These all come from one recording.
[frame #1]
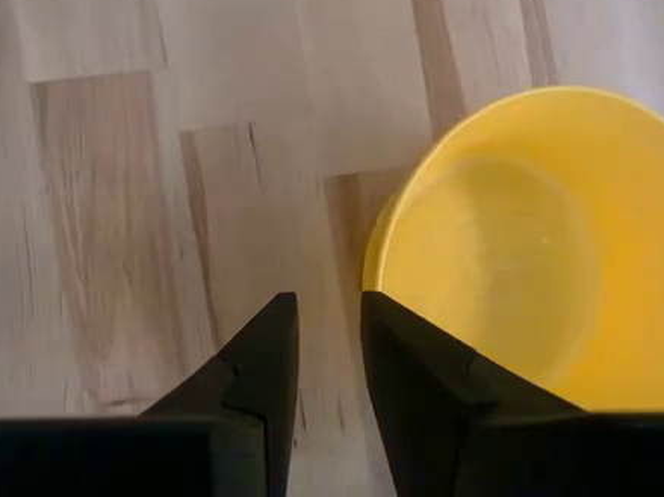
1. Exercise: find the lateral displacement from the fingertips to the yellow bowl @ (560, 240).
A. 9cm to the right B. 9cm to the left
A
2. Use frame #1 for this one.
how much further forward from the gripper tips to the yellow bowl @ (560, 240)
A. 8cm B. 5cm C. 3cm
A
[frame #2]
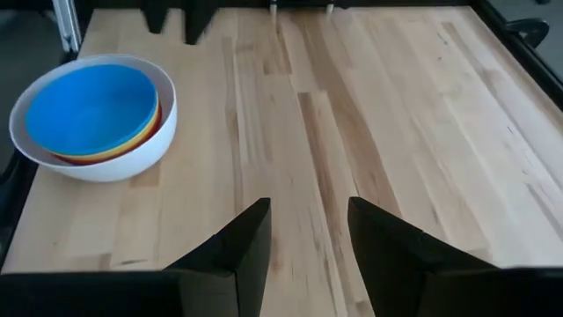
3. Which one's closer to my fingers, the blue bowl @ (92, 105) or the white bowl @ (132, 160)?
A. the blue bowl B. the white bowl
B
